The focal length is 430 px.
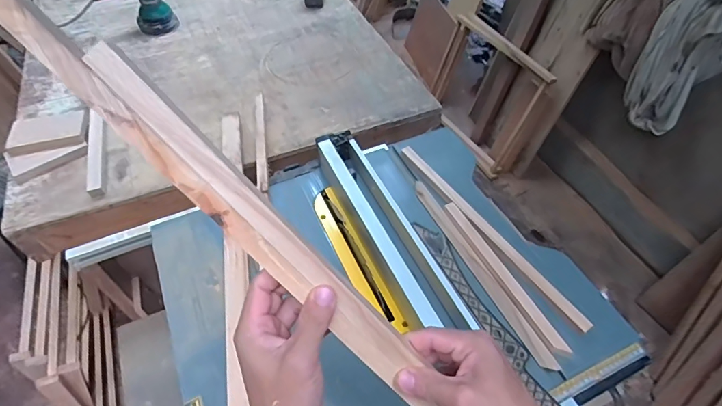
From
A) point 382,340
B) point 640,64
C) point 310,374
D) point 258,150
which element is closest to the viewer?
point 310,374

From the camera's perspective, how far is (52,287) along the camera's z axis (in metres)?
1.073

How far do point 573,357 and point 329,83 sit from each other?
873 millimetres

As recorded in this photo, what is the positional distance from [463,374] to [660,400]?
155.6 cm

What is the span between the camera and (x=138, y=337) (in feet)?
3.319

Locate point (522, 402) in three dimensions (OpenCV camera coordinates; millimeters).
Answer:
(129, 160, 340)

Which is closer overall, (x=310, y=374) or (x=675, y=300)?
(x=310, y=374)

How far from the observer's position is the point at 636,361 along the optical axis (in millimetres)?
672

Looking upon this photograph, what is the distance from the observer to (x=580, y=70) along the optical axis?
5.731 feet

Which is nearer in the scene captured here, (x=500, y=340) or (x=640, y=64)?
(x=500, y=340)

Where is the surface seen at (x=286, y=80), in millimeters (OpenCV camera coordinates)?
(-207, -337, 1178)

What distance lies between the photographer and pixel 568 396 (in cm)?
63.2

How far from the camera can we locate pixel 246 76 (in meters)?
1.193

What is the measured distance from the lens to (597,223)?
2022 millimetres

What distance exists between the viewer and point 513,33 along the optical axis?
79.18 inches

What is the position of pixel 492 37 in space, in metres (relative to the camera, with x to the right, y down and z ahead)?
(0.621, -0.782, 2.011)

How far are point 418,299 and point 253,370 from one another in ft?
1.170

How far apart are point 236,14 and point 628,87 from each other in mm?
1438

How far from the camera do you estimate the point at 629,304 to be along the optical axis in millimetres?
1808

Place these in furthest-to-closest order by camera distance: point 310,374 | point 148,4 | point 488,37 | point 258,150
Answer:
1. point 488,37
2. point 148,4
3. point 258,150
4. point 310,374

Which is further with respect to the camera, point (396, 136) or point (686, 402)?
point (686, 402)

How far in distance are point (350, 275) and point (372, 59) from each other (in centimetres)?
73.7

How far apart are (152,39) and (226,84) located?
37.3 centimetres
